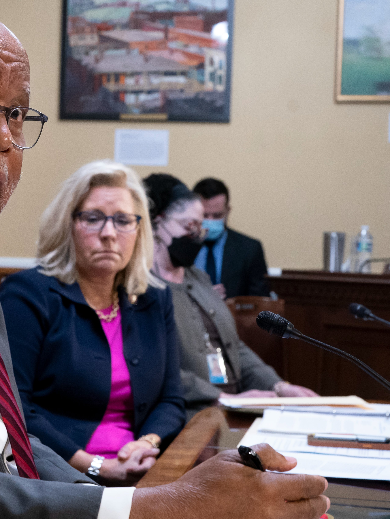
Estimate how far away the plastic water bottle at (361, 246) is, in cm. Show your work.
Opposite edges: (365, 225), (358, 272)
Physical size: about 27.0 cm
Size in the image = sqrt((365 - 358)^2 + (272 - 225)^2) = 48 px
Focal length: about 720 px
Distance from the camera = focal length * physical size / size in the image = 720 * 27.0 / 48 = 405.0 cm
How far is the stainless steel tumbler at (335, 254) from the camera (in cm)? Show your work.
Opposite edges: (334, 231), (333, 272)
Physical size: about 22.5 cm
Size in the image = sqrt((334 - 333)^2 + (272 - 231)^2) = 41 px
Distance from the camera = focal length * physical size / size in the image = 720 * 22.5 / 41 = 395.1 cm
